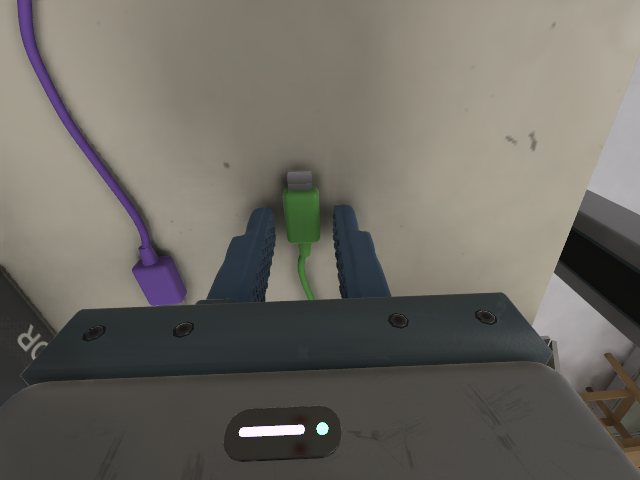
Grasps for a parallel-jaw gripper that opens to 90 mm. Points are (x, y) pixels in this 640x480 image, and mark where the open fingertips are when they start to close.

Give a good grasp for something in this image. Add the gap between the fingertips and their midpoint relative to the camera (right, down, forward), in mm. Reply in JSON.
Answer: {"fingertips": [[261, 247], [355, 225]], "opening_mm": 55, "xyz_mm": [-7, -2, 170]}

